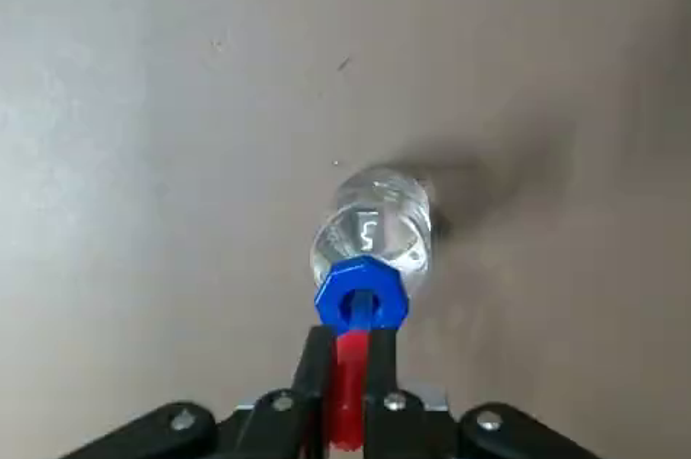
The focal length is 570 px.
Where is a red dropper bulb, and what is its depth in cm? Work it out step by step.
Position in the image: (345, 403)
Edge pixels: (344, 449), (351, 332)
Size in the image = sqrt((351 - 344)^2 + (449 - 332)^2) = 117 px
Actual size ≈ 3.0 cm
Distance = focal length * actual size / size in the image = 570 * 3.0 / 117 = 14.6 cm
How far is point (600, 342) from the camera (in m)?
0.335
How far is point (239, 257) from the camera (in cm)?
33.1
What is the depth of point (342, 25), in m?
0.293
